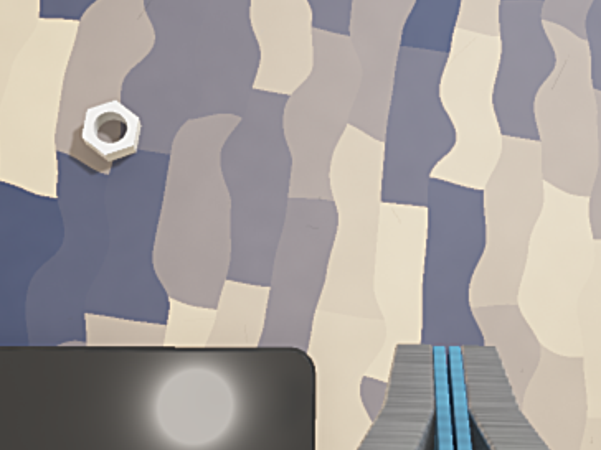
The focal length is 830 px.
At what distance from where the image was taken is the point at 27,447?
30.5 cm

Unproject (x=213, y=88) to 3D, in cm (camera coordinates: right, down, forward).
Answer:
(-3.5, -5.6, 34.7)

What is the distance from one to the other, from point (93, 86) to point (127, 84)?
0.01 metres

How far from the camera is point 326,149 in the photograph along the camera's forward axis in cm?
34.6

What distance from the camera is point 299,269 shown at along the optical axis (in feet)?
1.10

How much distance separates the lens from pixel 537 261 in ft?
1.13

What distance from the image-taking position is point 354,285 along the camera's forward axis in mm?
335

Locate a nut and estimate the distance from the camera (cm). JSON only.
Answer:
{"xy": [104, 116], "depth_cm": 33.4}

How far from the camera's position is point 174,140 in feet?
1.12

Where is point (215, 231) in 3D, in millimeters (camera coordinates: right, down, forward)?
(-34, 3, 335)

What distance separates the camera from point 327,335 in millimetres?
330

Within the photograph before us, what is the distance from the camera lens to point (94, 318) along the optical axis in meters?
0.32
